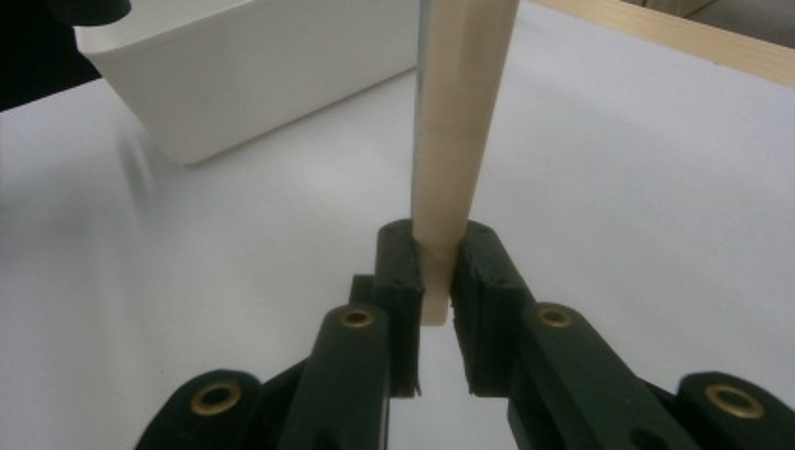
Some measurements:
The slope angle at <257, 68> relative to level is 89°.
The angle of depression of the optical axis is 49°.
